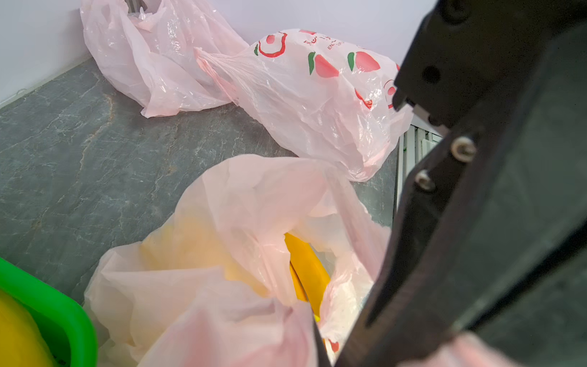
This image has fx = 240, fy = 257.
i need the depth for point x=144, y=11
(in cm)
about 56.7cm
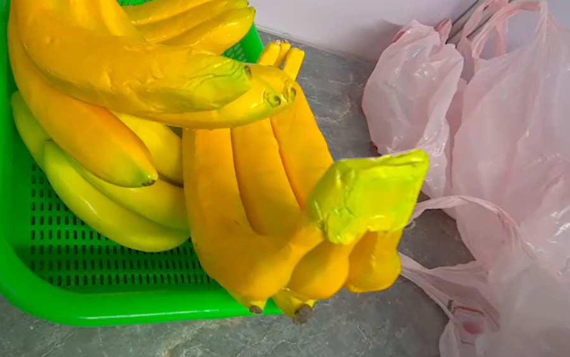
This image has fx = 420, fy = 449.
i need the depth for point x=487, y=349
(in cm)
about 55.6cm
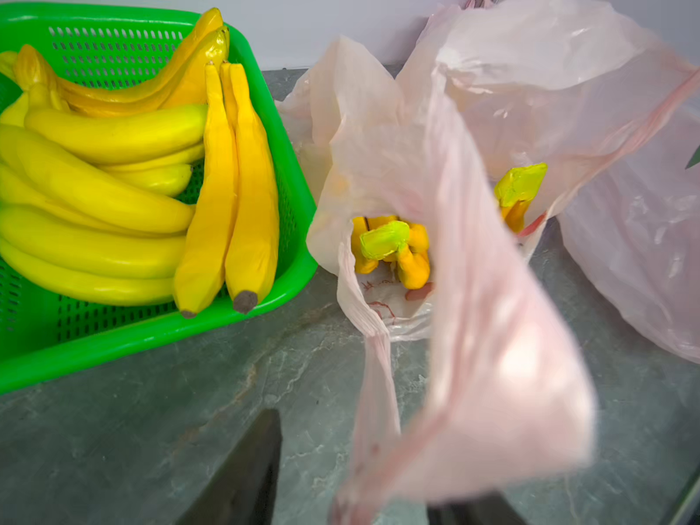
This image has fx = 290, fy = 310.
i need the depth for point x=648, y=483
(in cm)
about 29.9cm
